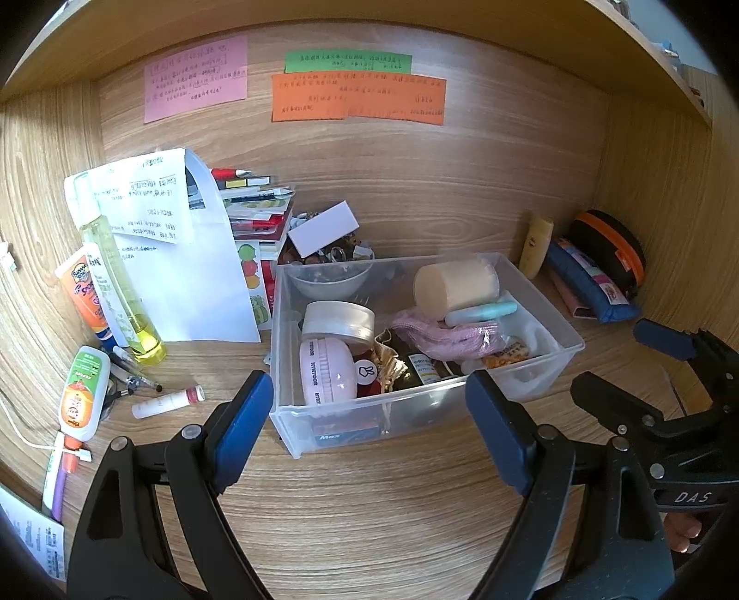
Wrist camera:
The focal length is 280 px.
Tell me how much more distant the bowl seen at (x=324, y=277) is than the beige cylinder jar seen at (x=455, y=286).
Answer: 5.0 centimetres
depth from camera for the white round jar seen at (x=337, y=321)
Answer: 22.7 centimetres
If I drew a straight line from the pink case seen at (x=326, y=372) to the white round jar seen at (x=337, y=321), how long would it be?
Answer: 4.8 centimetres
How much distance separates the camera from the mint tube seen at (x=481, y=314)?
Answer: 23.4 centimetres
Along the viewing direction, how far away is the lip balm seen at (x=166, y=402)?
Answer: 20.3 centimetres
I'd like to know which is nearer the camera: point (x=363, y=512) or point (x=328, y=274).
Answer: point (x=363, y=512)
